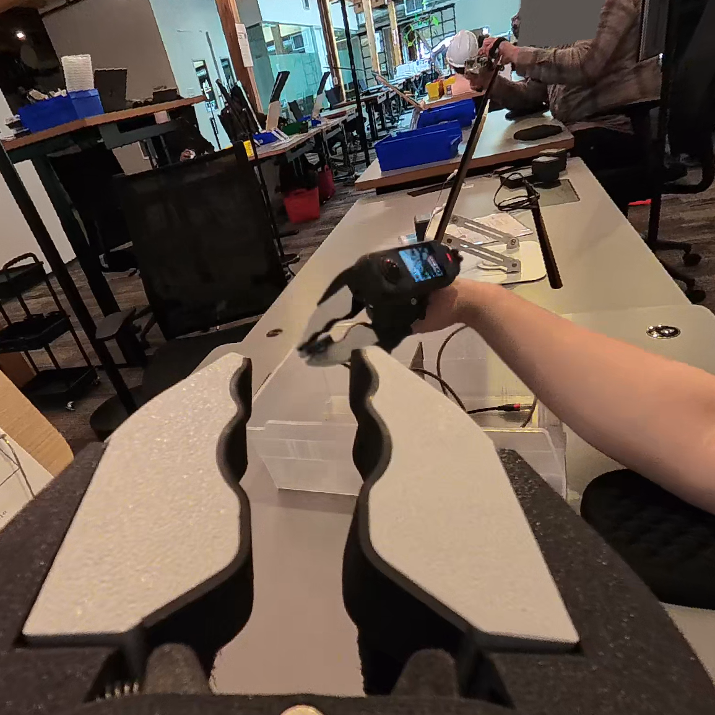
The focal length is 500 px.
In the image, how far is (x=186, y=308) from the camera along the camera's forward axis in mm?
1681

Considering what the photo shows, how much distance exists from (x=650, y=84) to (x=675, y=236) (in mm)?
1139

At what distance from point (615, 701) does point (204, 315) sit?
5.753 feet

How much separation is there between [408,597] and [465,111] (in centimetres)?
280.4

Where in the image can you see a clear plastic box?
[303, 444]

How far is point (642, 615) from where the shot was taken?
0.07 meters

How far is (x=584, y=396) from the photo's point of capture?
1.371ft

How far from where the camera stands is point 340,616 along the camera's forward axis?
1.274 feet

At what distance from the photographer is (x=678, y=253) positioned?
8.416 ft

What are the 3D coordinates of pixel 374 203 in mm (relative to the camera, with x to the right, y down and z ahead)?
(43, -550, 1857)

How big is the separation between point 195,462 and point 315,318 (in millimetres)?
452

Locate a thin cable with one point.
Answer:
(496, 408)

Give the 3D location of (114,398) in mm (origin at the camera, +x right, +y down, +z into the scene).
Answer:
(-1143, 193, 2200)

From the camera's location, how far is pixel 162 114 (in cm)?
277.1

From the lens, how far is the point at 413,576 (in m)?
0.07

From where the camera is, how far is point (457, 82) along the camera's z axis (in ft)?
12.85
